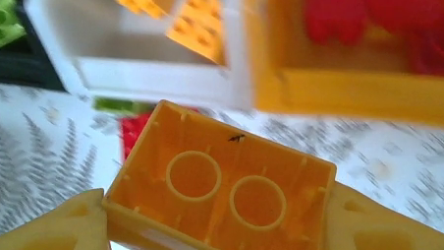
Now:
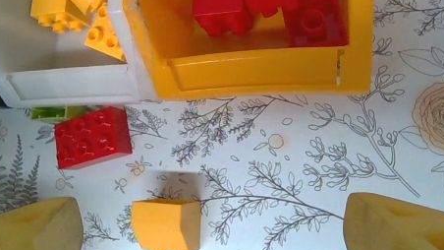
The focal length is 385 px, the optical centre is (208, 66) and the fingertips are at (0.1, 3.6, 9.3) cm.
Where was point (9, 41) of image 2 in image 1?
[76, 20]
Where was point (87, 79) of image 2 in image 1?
[172, 76]
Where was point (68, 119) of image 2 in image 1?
[137, 116]
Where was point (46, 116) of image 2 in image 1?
[110, 108]
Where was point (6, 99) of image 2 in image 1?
[67, 85]
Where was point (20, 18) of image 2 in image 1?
out of view
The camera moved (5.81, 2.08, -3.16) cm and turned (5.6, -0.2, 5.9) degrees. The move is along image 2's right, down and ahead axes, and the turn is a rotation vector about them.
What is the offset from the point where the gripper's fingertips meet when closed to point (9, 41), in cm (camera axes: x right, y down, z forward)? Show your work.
In image 1: (76, 20)
Lens distortion: small
With the camera's turn undone = (76, 20) rotated by (-5.6, 0.2, -5.9) degrees = (76, 71)
Shift in x = 76 - 9 = 67 px
Pixels from centre = 76 - 208 = -132 px
Depth = (focal length * move right - pixels from centre * move ahead) / shift = (385 * 5.81 - (-132) * (-3.16)) / 67 = (2236.85 - 417.12) / 67 = 1819.73 / 67 = 27.2 cm
Right of the camera = (x - centre x) * depth / focal length = (9 - 208) * 27.2 / 385 = -14.1 cm
Down from the camera = (y - centre y) * depth / focal length = (41 - 66) * 27.2 / 385 = -1.8 cm
Offset = (right, down, depth) - fingertips = (-14.1, -1.8, 27.2) - (0.1, 3.6, 9.3) = (-14.2, -5.4, 17.9) cm
Between the fingers? no
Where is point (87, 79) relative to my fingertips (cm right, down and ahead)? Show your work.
In image 1: (172, 76)
Lens distortion: small
With the camera's turn undone = (172, 76) rotated by (-5.6, 0.2, -5.9) degrees = (176, 117)
Shift in x = 176 - 87 = 89 px
Pixels from centre = 176 - 208 = -32 px
Depth = (focal length * move right - pixels from centre * move ahead) / shift = (385 * 5.81 - (-32) * (-3.16)) / 89 = (2236.85 - 101.12) / 89 = 2135.73 / 89 = 24.0 cm
Right of the camera = (x - centre x) * depth / focal length = (87 - 208) * 24.0 / 385 = -7.5 cm
Down from the camera = (y - centre y) * depth / focal length = (79 - 66) * 24.0 / 385 = 0.8 cm
Offset = (right, down, depth) - fingertips = (-7.5, 0.8, 24.0) - (0.1, 3.6, 9.3) = (-7.6, -2.8, 14.7) cm
Between the fingers? no
